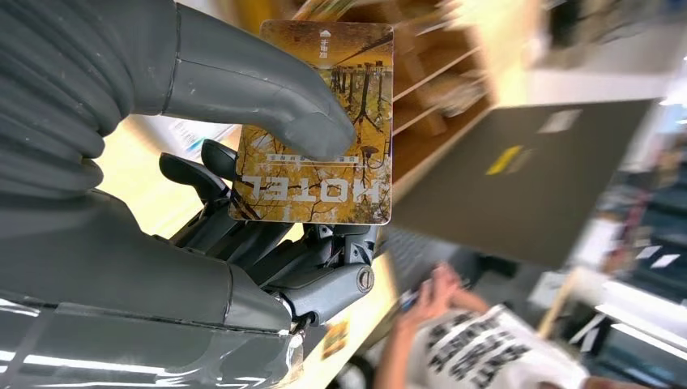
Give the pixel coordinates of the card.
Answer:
[332, 189]

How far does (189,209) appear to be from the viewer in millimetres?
397
